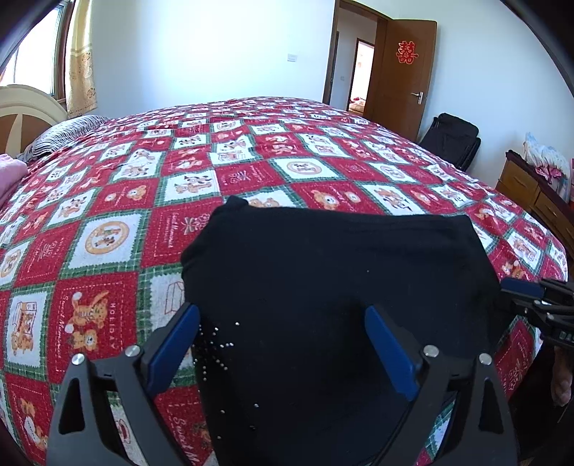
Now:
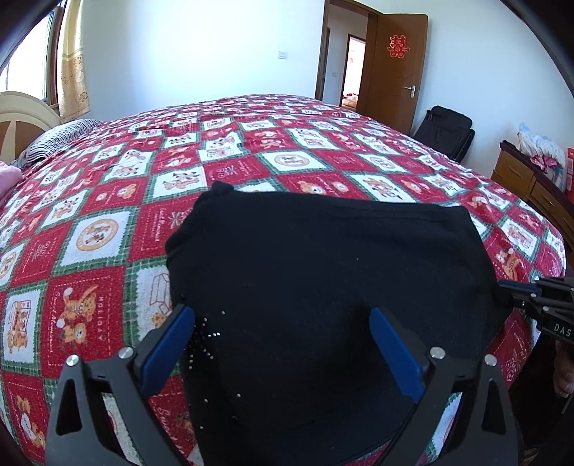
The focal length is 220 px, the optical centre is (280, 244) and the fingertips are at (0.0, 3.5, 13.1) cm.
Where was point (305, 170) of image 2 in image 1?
[318, 179]
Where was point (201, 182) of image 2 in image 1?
[213, 187]
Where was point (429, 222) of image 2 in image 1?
[434, 231]
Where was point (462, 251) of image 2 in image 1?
[465, 260]
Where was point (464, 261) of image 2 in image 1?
[467, 270]
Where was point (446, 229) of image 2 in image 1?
[449, 238]
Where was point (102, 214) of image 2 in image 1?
[111, 215]
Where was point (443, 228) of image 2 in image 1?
[447, 237]
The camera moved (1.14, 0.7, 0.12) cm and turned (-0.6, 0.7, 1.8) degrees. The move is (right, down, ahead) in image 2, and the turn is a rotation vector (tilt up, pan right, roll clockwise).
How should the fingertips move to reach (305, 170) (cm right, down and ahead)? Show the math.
Same point in image 1: (318, 179)
Lens distortion: small
With the camera's turn undone = (318, 179) rotated by (0.6, -0.7, -1.8) degrees = (313, 175)
Disparity in x = 313 − 305 = 8 px, too small to triangulate
Estimated depth ≈ 29.1 cm
Right of the camera ≈ 3.5 cm
Down from the camera ≈ -10.3 cm
From the fingertips = (right, down, depth) − fingertips = (3.5, -10.3, 29.1) − (0.0, 3.5, 13.1) = (3.5, -13.8, 16.0) cm
Would the fingertips close on that exact spot? no
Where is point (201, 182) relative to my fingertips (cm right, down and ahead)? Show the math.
Same point in image 1: (213, 187)
Lens distortion: small
With the camera's turn undone = (213, 187) rotated by (0.6, -0.7, -1.8) degrees = (208, 187)
Disparity in x = 208 − 201 = 7 px, too small to triangulate
Estimated depth ≈ 26.4 cm
Right of the camera ≈ -10.2 cm
Down from the camera ≈ -8.1 cm
From the fingertips = (right, down, depth) − fingertips = (-10.2, -8.1, 26.4) − (0.0, 3.5, 13.1) = (-10.2, -11.6, 13.3) cm
Would the fingertips close on that exact spot? no
